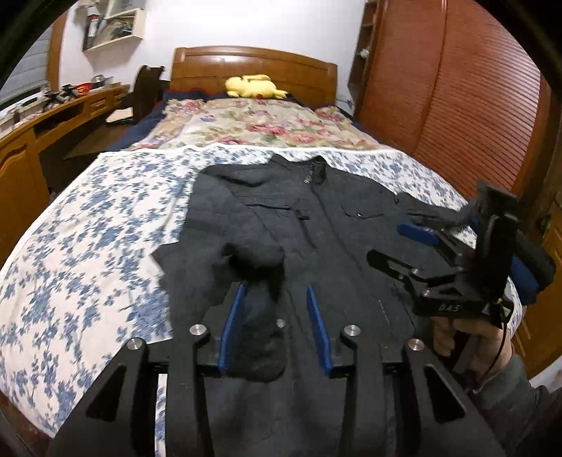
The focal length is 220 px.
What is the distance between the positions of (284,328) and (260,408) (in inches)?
3.79

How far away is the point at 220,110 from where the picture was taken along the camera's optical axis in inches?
42.99

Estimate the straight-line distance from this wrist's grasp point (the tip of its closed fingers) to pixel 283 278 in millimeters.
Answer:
154

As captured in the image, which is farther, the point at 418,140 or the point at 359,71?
the point at 359,71

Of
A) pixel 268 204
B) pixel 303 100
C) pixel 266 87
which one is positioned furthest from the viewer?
pixel 303 100

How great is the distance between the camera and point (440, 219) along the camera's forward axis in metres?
0.47

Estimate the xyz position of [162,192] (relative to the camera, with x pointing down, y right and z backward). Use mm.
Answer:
(-94, -243, -411)

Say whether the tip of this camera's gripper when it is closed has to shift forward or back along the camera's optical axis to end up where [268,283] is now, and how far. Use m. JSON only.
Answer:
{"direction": "forward", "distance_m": 0.133}

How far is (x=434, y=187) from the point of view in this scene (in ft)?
2.10

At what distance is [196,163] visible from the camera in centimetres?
52.4

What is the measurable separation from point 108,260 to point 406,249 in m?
0.53

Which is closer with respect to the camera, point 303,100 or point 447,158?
point 447,158

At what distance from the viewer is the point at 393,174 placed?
0.69 metres

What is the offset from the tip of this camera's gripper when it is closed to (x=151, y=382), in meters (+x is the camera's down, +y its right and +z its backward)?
(0.019, -0.045, 0.074)

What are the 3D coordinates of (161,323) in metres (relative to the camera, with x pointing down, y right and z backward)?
(0.098, -0.131, -0.208)

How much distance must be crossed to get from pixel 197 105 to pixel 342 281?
1.35 meters

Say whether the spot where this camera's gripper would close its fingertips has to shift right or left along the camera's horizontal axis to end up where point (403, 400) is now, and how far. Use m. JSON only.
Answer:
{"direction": "right", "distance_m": 0.044}

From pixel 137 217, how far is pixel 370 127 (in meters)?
1.60

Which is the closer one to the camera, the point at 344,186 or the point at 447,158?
the point at 344,186

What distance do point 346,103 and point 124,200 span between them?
2.10 meters

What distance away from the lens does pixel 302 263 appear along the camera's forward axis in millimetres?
311

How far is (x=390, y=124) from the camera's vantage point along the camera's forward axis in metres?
1.15

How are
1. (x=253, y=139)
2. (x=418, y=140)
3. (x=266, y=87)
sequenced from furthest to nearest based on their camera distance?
(x=266, y=87) > (x=418, y=140) > (x=253, y=139)

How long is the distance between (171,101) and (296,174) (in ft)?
3.99

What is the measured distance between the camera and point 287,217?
0.39m

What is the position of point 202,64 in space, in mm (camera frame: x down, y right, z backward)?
(-1348, -576, -1219)

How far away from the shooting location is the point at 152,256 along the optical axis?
0.926 feet
